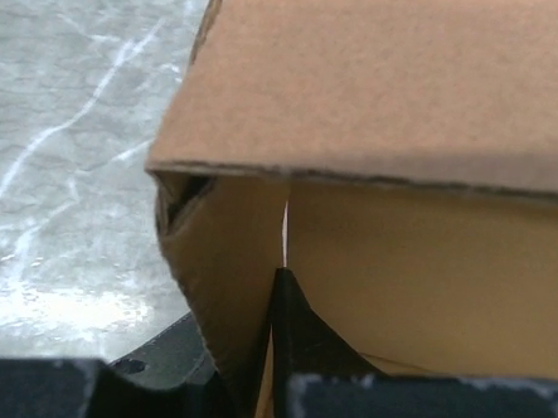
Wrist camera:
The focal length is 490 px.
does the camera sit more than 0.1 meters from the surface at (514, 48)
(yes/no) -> No.
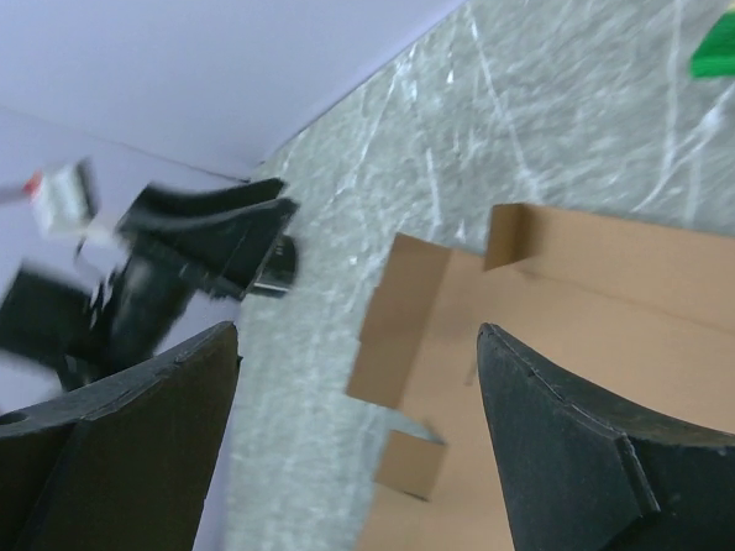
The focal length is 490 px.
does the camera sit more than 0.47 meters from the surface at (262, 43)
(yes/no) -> Yes.
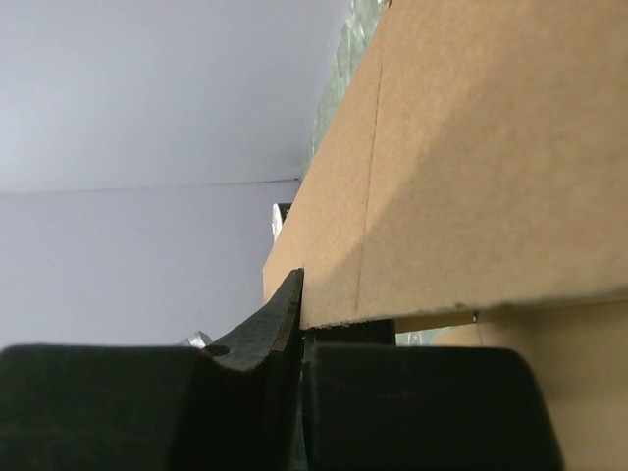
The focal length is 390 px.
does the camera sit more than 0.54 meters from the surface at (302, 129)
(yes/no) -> Yes.
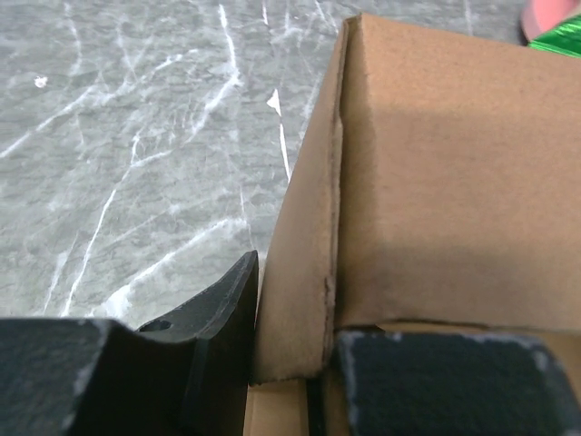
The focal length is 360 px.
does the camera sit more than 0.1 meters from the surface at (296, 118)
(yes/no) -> Yes.
